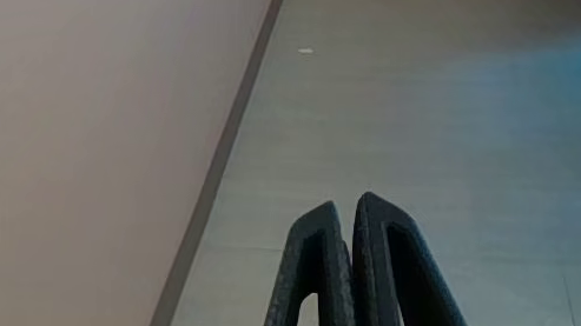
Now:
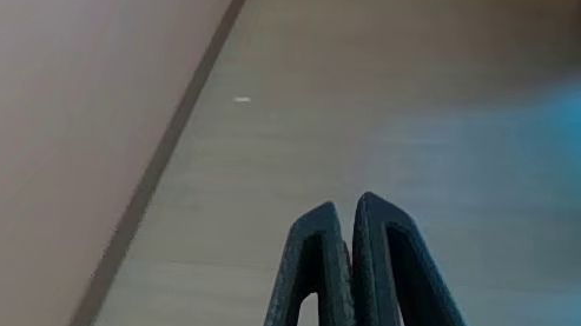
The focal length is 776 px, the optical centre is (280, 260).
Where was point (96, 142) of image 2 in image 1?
[200, 70]
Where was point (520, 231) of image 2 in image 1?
[563, 146]
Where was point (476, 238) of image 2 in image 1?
[525, 153]
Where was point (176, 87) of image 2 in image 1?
[248, 36]
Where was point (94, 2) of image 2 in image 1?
out of view
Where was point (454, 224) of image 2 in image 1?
[504, 142]
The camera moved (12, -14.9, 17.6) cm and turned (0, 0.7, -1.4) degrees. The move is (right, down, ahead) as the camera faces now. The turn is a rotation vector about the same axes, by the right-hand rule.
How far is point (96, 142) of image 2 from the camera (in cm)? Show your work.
Match in image 1: (200, 70)
Lens distortion: small
With the camera's turn undone = (200, 70) rotated by (0, -0.7, 1.4) degrees = (195, 68)
Disparity in x = 195 − 96 = 99 px
Pixels from centre = 195 − 280 = -85 px
Depth = (focal length × move right − pixels from centre × move ahead) ÷ disparity = (776 × 12 − (-85) × 17.6) ÷ 99 = (9312 − (-1496)) ÷ 99 = 10808 ÷ 99 = 109.2 cm
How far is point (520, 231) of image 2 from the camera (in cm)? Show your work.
Match in image 1: (563, 146)
Lens distortion: small
With the camera's turn undone = (563, 146) rotated by (0, -0.7, 1.4) degrees = (555, 153)
Disparity in y = 153 − 231 = -78 px
Pixels from centre = 153 − 260 = -107 px
Depth = (focal length × move down − pixels from centre × move ahead) ÷ disparity = (776 × (-14.9) − (-107) × 17.6) ÷ (-78) = (-11562.4 − (-1883.2)) ÷ (-78) = -9679.2 ÷ (-78) = 124.1 cm
